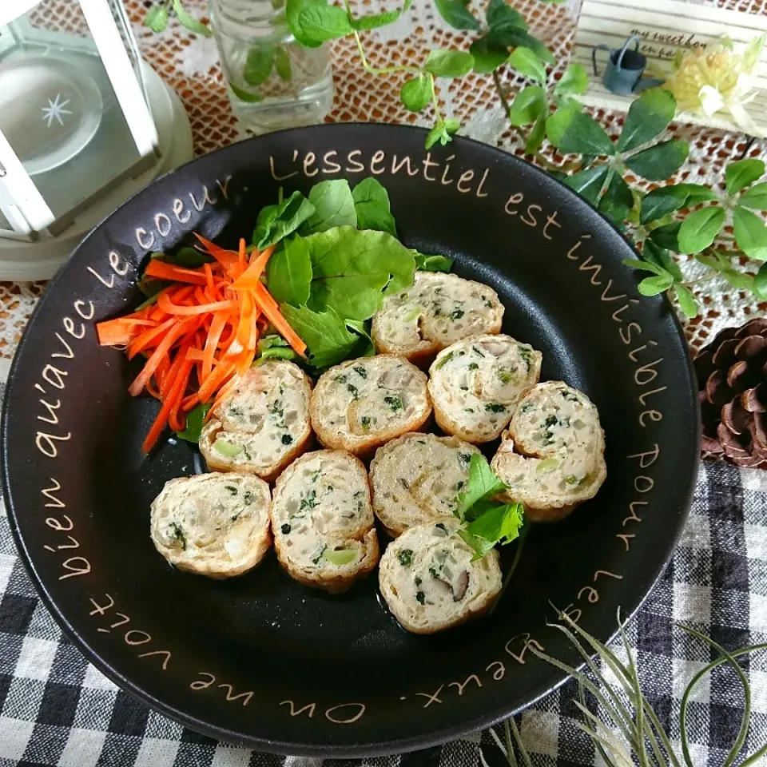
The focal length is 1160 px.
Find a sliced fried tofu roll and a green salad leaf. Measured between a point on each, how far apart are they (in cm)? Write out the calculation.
Sliced fried tofu roll: pixel (323, 520), depth ≈ 43.6 cm
Green salad leaf: pixel (355, 271), depth ≈ 46.0 cm
Difference across the image ≈ 9.7 cm
Depth difference = 46.0 - 43.6 = 2.4 cm
Total distance = √(difference across the image² + depth difference²) = √(9.7² + 2.4²) = 10.0 cm
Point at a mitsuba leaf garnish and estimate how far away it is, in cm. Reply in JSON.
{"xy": [486, 510], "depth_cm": 41.5}
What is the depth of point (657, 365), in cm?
42.9
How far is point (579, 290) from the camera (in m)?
0.456
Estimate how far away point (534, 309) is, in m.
0.473
